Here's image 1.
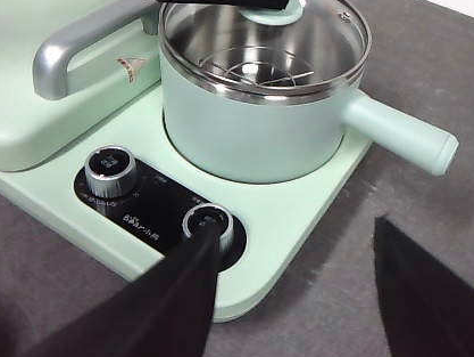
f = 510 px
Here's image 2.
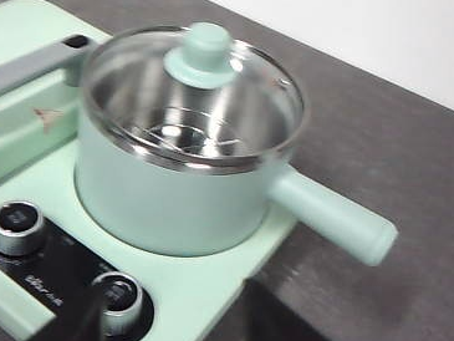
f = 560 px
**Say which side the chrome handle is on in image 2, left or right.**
Left.

